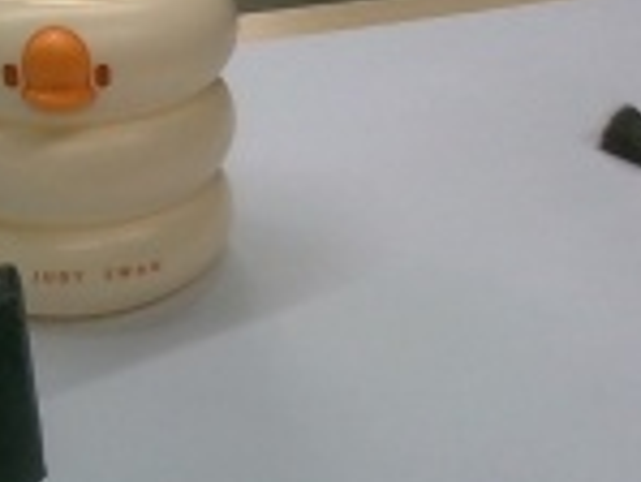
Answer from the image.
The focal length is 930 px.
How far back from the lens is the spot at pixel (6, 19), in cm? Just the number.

24.1

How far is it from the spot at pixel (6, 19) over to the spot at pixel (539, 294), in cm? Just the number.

18.9

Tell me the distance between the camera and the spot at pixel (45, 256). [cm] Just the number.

27.2

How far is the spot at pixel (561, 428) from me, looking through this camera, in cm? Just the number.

26.1

